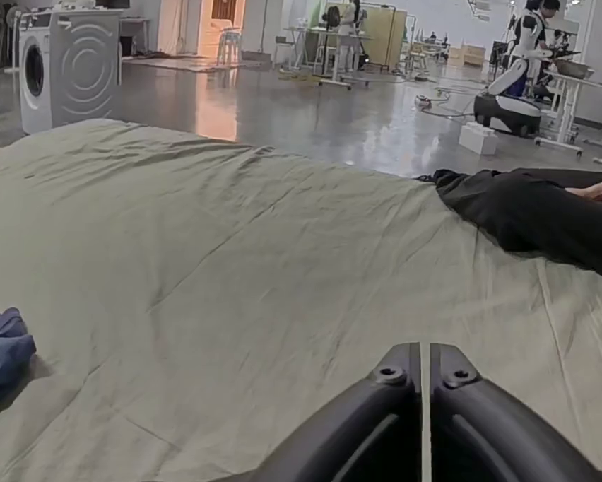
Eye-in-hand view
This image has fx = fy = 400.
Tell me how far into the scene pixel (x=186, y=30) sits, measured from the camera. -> 699cm.
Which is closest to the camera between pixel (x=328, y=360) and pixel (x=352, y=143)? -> Pixel (x=328, y=360).
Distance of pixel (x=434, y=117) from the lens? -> 407cm.
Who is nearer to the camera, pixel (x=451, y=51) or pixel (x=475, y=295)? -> Pixel (x=475, y=295).
